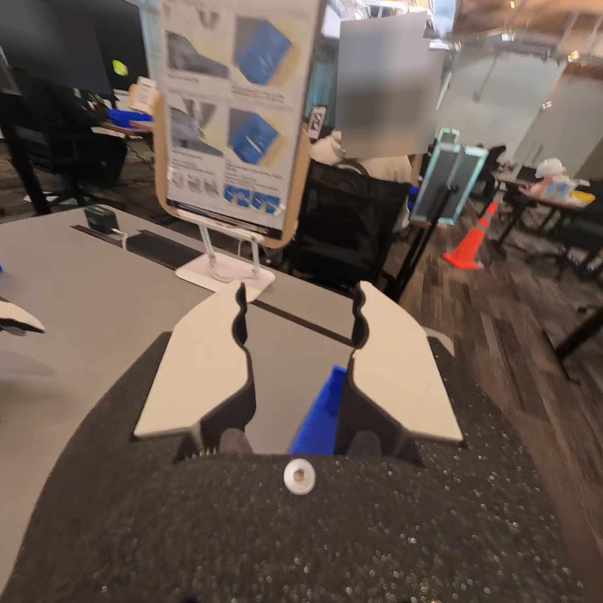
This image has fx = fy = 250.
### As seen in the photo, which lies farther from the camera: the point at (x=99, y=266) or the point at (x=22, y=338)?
The point at (x=99, y=266).

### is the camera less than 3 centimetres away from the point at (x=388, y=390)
No.

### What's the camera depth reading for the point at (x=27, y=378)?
About 38 centimetres.

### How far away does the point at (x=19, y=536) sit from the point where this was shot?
About 26 centimetres.

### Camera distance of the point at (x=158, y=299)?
About 57 centimetres.

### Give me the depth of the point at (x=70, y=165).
About 207 centimetres.

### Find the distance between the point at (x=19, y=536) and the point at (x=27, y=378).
About 22 centimetres.

